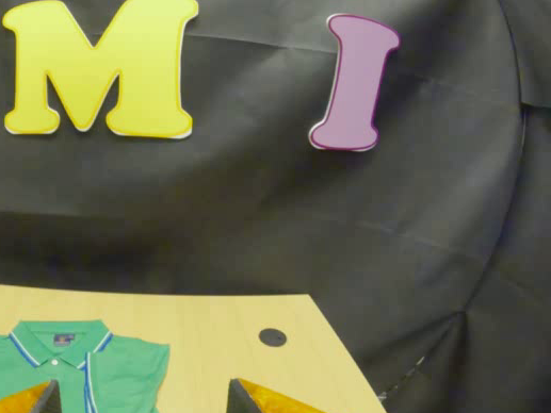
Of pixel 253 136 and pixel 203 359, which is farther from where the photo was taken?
pixel 253 136

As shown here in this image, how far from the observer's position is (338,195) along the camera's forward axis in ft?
2.27

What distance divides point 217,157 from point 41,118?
0.32 meters

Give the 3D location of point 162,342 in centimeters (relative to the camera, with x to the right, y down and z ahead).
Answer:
(-17.7, 25.9, 51.1)

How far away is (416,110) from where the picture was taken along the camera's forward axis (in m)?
0.63

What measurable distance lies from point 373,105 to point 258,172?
0.901 ft

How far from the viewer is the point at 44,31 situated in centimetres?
42.3

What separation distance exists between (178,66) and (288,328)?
0.58 meters

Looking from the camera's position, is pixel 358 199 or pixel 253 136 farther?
pixel 358 199

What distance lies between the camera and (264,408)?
110 millimetres

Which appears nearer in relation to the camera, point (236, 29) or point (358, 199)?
point (236, 29)

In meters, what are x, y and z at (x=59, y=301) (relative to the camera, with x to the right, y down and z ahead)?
(-0.396, 0.205, 0.526)

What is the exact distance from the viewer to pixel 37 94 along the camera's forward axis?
1.499ft

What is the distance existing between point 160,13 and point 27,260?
60.8 cm

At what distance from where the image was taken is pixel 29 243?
539 mm

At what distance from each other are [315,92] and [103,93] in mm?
367

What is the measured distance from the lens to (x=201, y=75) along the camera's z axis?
53.4 centimetres

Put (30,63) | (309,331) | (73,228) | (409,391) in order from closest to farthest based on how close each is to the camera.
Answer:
(30,63) → (73,228) → (309,331) → (409,391)

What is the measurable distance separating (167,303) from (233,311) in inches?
5.30

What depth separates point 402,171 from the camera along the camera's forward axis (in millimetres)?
680

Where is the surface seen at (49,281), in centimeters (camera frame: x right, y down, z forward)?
(-46.2, 17.7, 58.4)

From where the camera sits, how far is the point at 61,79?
1.519 ft

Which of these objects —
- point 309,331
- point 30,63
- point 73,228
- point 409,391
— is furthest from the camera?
point 409,391
